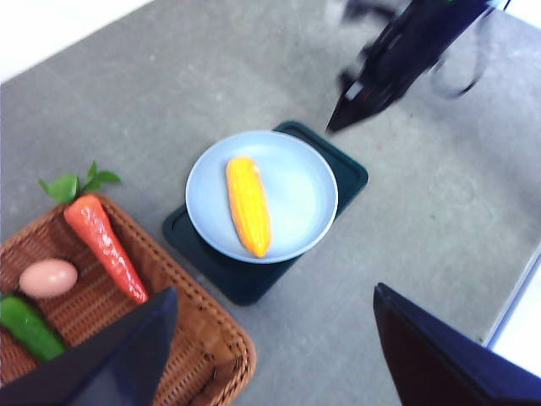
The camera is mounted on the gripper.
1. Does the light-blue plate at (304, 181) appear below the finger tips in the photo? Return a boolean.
false
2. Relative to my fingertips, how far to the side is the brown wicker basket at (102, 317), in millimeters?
200 mm left
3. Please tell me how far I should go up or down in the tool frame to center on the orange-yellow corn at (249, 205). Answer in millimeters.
104 mm down
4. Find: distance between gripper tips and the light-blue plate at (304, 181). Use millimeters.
around 436 mm
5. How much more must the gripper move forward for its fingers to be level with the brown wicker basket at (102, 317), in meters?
around 0.262 m
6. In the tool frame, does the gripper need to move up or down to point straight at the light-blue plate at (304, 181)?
down
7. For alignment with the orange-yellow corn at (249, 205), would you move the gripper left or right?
left
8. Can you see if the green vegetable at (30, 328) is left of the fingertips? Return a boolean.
true
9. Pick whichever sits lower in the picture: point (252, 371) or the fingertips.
point (252, 371)
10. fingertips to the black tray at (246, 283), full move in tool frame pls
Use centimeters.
3.9 cm left / 18.8 cm down / 30.4 cm forward
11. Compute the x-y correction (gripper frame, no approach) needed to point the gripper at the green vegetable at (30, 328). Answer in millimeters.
260 mm left / 194 mm down
